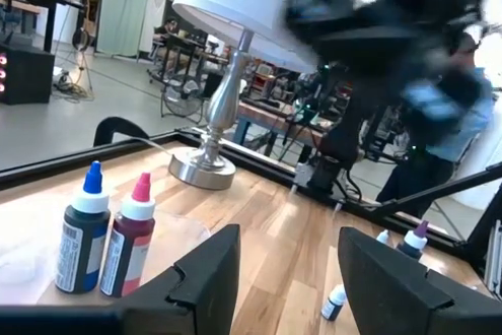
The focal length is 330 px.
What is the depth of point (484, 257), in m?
0.721
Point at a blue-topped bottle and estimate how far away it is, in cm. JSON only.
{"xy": [82, 244], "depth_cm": 26.4}
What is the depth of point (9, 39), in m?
3.216
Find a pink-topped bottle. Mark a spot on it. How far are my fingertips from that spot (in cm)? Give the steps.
Where the fingertips would meet: pixel (296, 243), depth ≈ 11.0 cm
Pink-topped bottle: pixel (133, 242), depth ≈ 27.8 cm
Forward = object depth - fingertip depth = 27.8 - 11.0 = 16.8 cm
Right of the fingertips ≈ -12.2 cm
Down from the fingertips ≈ 2.8 cm
Distance = sqrt(forward^2 + right^2 + down^2) = sqrt(16.8^2 + (-12.2)^2 + 2.8^2) = 21.0 cm
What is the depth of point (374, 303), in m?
0.081
